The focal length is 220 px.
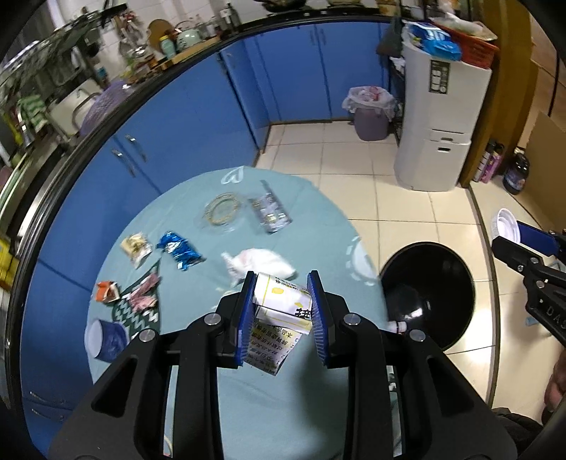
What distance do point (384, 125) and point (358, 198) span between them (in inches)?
21.81

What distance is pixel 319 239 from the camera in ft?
0.90

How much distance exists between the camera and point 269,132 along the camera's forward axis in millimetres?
1505

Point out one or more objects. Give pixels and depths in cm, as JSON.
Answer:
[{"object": "teal-clothed table", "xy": [247, 389], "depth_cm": 19.2}, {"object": "white-and-yellow carton", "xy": [283, 300], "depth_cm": 10.0}]

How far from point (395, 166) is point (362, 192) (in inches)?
10.15

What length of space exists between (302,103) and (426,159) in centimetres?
92.6

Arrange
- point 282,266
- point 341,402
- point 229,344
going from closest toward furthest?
point 229,344, point 341,402, point 282,266

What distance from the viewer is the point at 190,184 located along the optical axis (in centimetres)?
41.9

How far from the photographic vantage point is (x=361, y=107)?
1058 millimetres

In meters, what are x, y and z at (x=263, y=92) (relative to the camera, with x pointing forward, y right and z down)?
(1.312, -0.132, -0.935)

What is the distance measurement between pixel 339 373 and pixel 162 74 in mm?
935

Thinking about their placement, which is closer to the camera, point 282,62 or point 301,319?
point 301,319

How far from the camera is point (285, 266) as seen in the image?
248mm

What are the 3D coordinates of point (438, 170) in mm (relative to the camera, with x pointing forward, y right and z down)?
(820, 741, -272)

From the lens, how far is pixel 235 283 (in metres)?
0.27

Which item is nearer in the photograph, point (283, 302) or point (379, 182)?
point (283, 302)

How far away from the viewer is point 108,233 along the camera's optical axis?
437 mm

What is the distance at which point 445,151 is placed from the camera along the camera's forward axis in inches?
28.65
